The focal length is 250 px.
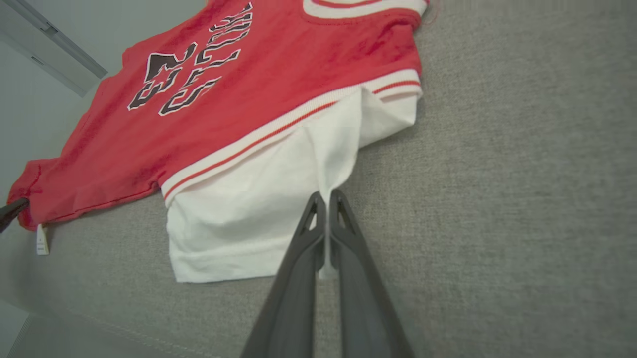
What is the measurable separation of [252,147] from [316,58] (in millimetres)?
67

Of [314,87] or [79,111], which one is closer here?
[314,87]

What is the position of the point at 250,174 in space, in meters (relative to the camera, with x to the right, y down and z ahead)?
(-0.036, -0.002, 0.131)

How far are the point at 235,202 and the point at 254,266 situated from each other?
0.032 metres

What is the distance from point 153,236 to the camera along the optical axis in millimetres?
162

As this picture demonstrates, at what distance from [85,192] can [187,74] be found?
0.134 meters

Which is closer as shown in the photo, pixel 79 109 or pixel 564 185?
pixel 564 185

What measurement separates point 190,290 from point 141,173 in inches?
3.58

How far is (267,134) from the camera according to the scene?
0.135 metres

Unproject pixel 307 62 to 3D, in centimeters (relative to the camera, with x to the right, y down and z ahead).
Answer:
(-0.6, -7.0, 15.0)

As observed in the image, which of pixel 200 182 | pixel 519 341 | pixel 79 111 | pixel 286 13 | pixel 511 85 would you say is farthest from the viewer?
pixel 79 111

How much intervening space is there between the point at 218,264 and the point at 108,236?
0.128 m

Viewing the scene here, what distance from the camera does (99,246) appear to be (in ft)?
0.612

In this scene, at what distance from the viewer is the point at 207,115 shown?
175mm

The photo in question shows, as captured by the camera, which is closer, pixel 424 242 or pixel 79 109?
pixel 424 242

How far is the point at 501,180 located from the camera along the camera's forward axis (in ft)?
0.298

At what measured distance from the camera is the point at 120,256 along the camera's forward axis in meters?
0.171

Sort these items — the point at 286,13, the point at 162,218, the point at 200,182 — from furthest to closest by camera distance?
the point at 286,13
the point at 162,218
the point at 200,182

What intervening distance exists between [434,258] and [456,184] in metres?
0.030

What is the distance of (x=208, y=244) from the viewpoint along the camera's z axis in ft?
0.410

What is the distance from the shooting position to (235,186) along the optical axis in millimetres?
132

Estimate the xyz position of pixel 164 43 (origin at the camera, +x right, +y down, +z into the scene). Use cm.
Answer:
(-18.5, -16.3, 29.1)

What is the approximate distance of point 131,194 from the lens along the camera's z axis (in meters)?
0.177
